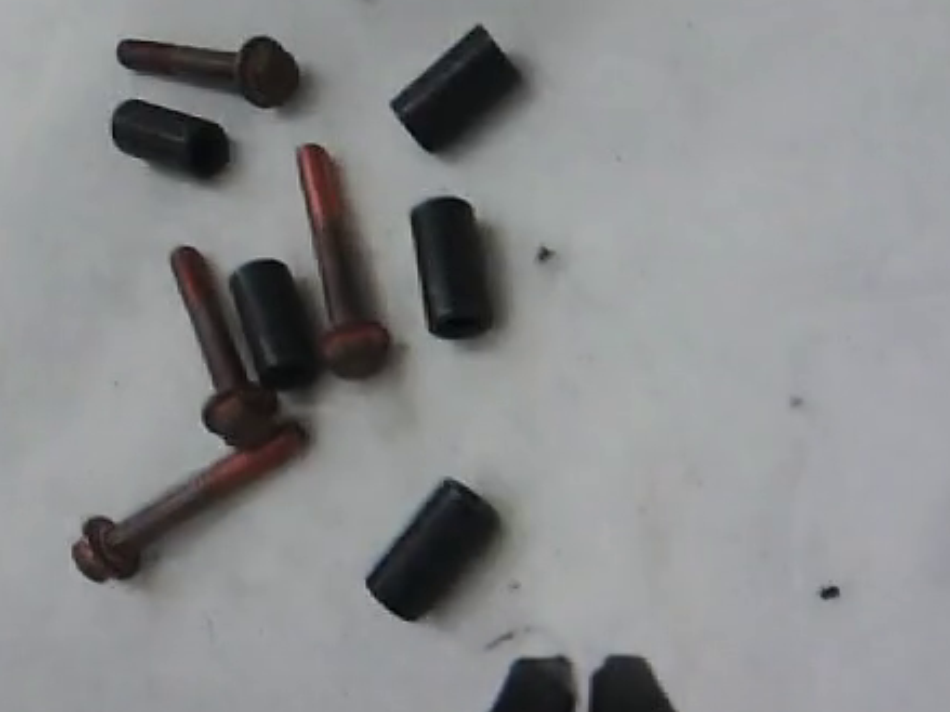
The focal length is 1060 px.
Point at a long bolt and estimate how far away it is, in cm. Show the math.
Position in the image: (111, 546)
Edge pixels: (76, 564), (296, 458)
Size in pixels = sqrt((296 - 76)^2 + (564 - 458)^2) = 244 px
Physical size ≈ 6.9 cm
Distance from the camera = focal length * physical size / size in pixels = 1060 * 6.9 / 244 = 30.0 cm
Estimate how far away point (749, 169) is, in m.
0.275
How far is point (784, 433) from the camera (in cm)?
25.6
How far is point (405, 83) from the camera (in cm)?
32.0
